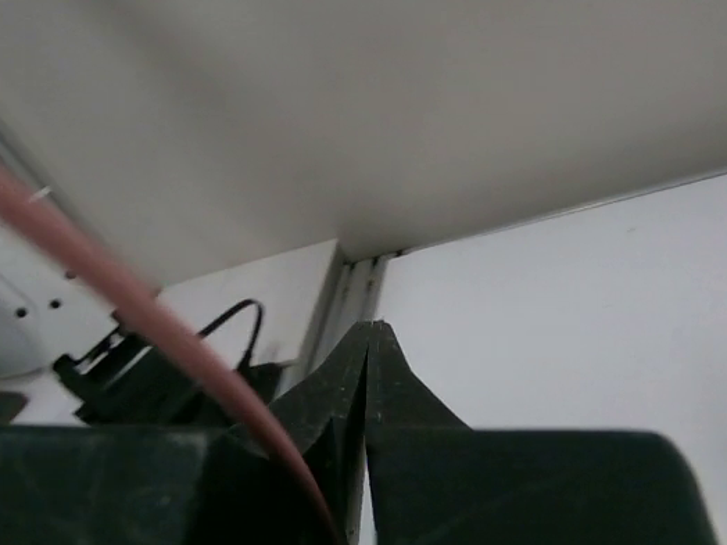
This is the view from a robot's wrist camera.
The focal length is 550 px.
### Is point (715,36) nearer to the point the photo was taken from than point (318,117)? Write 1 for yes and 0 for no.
1

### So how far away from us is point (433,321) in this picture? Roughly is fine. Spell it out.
nineteen inches

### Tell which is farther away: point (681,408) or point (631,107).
point (631,107)

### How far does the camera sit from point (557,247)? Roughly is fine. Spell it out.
nineteen inches

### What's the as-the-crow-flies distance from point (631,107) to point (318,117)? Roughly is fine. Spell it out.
twelve inches

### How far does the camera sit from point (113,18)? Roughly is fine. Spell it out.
twenty-one inches

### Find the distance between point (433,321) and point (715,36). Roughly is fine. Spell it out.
fourteen inches

